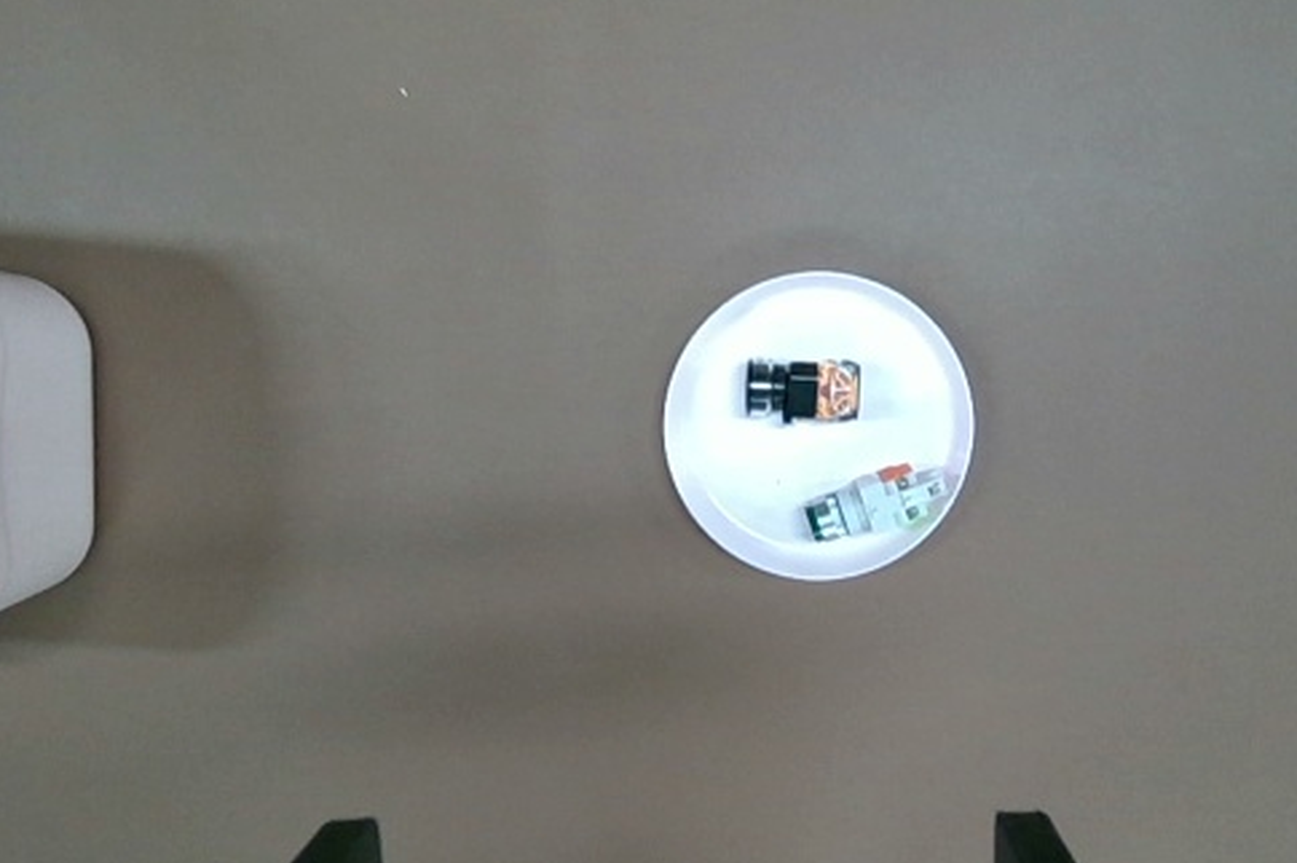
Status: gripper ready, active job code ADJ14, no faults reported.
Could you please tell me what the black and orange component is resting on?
A round white plate

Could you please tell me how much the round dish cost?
The photo can't show that.

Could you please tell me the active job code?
ADJ14

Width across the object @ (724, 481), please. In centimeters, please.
18.8 cm

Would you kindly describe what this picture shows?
Seen from above, a round white plate holding two small components, one black and orange and one mostly grey with a green end, sits on a plain grey-brown surface, with part of a white object at the left edge and two dark gripper tips at the bottom.

